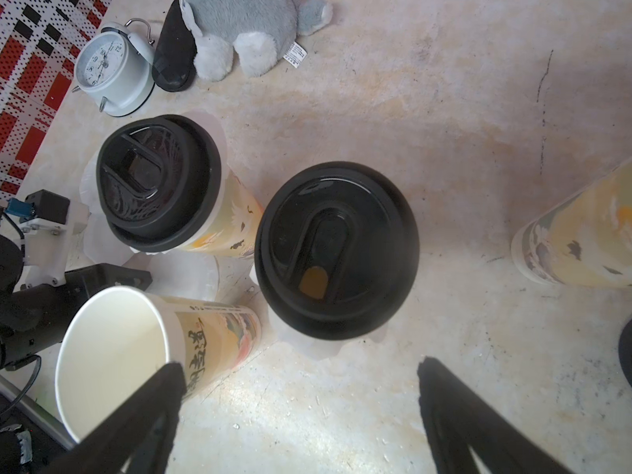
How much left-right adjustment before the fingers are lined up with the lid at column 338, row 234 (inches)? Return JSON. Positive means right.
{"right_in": 0.8}
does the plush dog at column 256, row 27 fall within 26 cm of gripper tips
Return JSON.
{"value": false}
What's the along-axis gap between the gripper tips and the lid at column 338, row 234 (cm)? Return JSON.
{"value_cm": 5.6}
